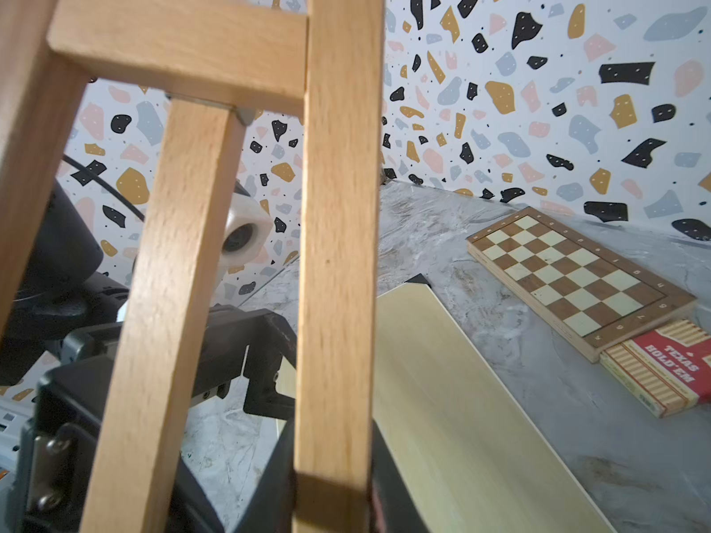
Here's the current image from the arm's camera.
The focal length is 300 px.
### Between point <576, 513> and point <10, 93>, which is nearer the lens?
point <10, 93>

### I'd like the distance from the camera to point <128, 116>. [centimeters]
52.2 cm

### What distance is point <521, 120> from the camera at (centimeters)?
52.9 cm

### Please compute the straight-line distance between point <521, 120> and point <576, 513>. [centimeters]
50.5 cm

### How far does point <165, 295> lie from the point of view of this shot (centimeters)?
7.9 cm

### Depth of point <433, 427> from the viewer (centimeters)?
36.9 cm

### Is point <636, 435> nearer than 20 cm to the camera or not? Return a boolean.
false

